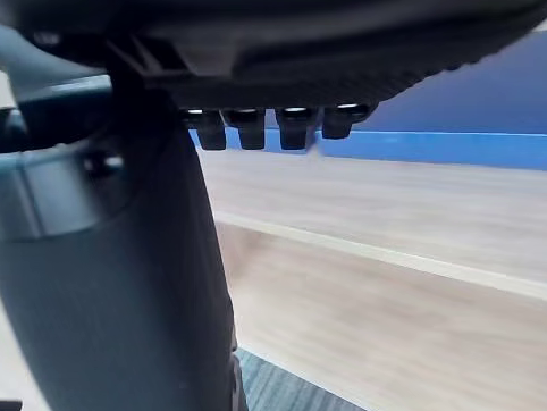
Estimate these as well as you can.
Prompt: What depth does the camera see point <336, 203> at? Answer in cm. Roughly is fine.
Response: Approximately 35 cm

Prompt: Which is closer: point <347, 182>, point <334, 344>?
Response: Point <347, 182>

Prompt: Guess how far point <43, 393> is from the lens. Answer in cm. Roughly is fine.
Response: Approximately 7 cm

Prompt: Depth-wise, which is further back, point <42, 378> or point <415, 189>?
Response: Point <415, 189>

Prompt: Using depth, how far is point <336, 203> from point <347, 182>? Answer in cm. Roughly is fine.
Response: Approximately 3 cm

Prompt: Is point <426, 383> less than 24 cm away from where the picture was taken?
Response: No

Prompt: How much distance lies between point <426, 383> and point <334, 344>, point to point? Answer in cm. Roughly is fine.
Response: Approximately 16 cm

